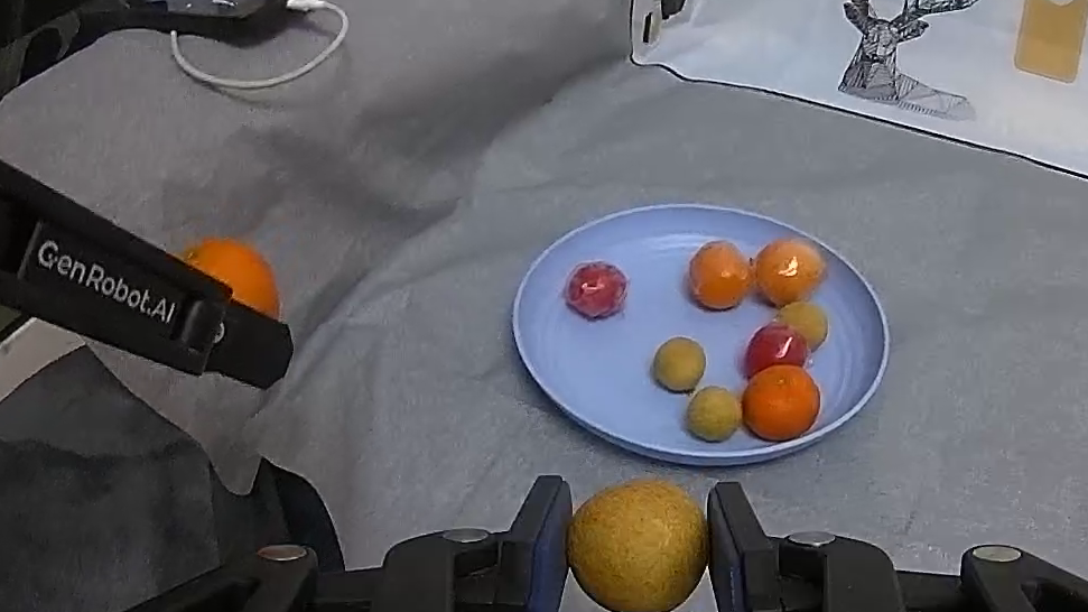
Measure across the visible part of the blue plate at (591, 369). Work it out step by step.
Physical size ~ 19.8 cm
Edges: (514, 312), (886, 357)
Apparent size = sqrt((886 - 514)**2 + (357 - 312)**2) = 375 px
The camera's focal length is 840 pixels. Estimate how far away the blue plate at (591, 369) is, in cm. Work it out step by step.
Depth = focal length * physical size / apparent size = 840 * 19.8 / 375 = 44.4 cm
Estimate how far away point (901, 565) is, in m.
0.347
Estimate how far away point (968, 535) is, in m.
0.358
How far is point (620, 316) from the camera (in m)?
0.467
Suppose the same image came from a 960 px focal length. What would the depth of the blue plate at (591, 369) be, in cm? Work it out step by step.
Depth = focal length * physical size / apparent size = 960 * 19.8 / 375 = 50.7 cm
